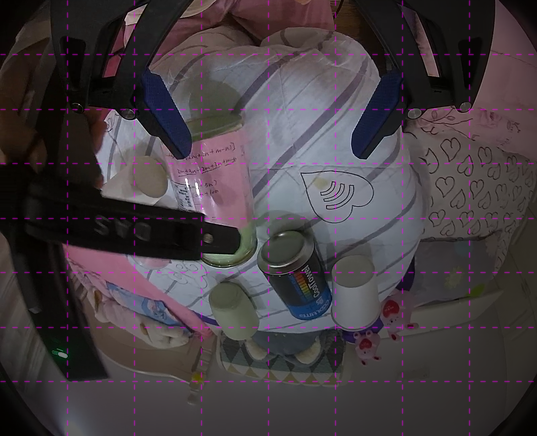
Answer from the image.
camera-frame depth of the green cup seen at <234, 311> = 306 millimetres
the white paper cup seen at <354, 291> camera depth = 205 millimetres
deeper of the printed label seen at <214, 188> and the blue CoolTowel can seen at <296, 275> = the blue CoolTowel can
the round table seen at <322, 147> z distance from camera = 164 millimetres
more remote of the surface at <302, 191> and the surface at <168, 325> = the surface at <168, 325>
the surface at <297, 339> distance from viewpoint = 799 millimetres
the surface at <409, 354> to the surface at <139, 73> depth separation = 808 millimetres
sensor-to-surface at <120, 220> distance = 63 millimetres
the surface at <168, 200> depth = 241 millimetres
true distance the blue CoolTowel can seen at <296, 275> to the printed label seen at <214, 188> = 113 millimetres
